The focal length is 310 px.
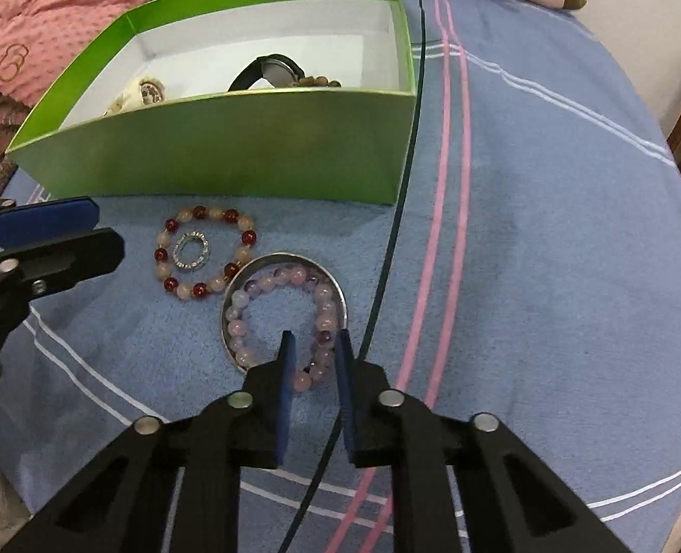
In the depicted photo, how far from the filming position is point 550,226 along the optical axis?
150 millimetres

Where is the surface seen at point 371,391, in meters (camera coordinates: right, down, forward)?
(0.009, 0.033, 0.085)

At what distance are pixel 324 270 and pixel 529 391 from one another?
117 mm

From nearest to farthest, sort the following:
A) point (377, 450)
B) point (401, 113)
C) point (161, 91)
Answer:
point (377, 450)
point (401, 113)
point (161, 91)

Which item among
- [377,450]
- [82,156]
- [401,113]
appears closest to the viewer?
[377,450]

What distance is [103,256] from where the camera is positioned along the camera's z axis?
90 millimetres

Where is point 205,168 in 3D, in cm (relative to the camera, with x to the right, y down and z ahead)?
(-6.7, -5.4, 13.9)

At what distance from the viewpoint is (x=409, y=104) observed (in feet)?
0.31

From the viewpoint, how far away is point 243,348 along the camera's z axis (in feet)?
0.44

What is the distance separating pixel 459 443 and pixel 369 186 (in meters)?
0.12

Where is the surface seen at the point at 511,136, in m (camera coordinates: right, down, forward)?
(0.120, -0.093, 0.174)

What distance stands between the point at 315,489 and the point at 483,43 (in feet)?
1.23

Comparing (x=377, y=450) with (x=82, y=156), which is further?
(x=82, y=156)

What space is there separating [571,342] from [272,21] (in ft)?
1.10

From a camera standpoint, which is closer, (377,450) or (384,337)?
(377,450)

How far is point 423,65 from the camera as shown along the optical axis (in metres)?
0.20

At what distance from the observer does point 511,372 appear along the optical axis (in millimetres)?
127

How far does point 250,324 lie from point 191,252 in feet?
0.17

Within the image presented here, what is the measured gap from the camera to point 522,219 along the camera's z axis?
153 millimetres

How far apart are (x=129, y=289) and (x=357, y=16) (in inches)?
11.07

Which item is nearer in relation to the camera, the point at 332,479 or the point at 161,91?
the point at 332,479

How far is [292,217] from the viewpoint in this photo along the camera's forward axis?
0.16m

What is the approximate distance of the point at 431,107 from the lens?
18.3 centimetres
